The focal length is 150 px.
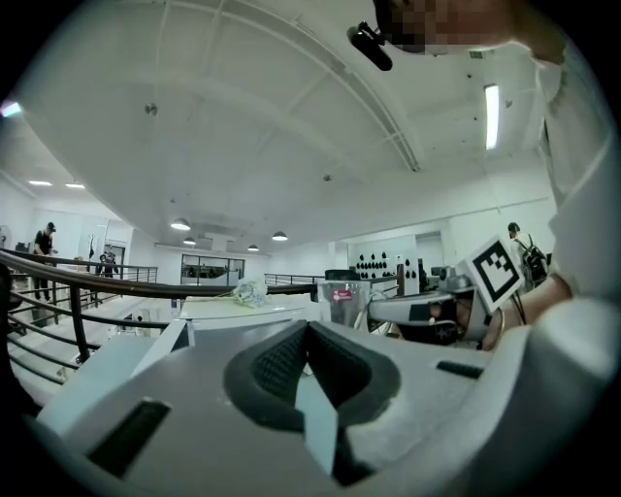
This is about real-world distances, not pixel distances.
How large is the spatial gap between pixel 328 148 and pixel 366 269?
15.025 ft

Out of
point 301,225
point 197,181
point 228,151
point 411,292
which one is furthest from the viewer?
point 301,225

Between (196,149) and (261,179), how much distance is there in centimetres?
176.6

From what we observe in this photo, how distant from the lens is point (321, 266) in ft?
17.309

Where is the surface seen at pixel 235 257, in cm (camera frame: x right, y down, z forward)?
(-352.5, 46.6, 642.4)

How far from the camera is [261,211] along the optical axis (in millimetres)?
5341

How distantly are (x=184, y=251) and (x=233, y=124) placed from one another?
5.870 meters

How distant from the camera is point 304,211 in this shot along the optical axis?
5567mm

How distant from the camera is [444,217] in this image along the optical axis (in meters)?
2.456

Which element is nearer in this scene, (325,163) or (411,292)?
(325,163)

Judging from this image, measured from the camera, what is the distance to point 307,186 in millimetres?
4135

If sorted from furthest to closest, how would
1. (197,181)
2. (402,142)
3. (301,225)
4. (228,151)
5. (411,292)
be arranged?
(301,225)
(411,292)
(197,181)
(228,151)
(402,142)

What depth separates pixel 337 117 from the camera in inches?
78.81

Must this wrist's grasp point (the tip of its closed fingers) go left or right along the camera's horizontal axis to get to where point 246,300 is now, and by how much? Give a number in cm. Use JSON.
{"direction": "left", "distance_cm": 18.7}

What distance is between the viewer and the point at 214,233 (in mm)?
5880

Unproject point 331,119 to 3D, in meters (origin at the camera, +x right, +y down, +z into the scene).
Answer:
(0.365, -2.227, 2.049)

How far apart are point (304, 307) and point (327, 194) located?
4548mm

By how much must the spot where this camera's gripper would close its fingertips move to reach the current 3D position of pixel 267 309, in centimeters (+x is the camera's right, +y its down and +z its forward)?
(-13.1, 12.3, 28.3)

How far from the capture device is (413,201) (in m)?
2.930

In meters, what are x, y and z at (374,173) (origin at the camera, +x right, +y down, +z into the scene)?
(1.683, -1.974, 3.442)

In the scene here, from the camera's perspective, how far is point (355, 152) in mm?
2809

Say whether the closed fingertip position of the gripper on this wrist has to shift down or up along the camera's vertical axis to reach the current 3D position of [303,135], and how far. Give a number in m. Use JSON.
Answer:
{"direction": "up", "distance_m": 2.070}

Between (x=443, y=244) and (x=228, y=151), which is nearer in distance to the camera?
(x=228, y=151)

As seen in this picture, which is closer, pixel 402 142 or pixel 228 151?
pixel 402 142

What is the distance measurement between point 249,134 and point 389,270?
18.749ft

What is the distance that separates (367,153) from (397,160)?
798 mm

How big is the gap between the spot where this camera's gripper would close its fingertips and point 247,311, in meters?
0.331
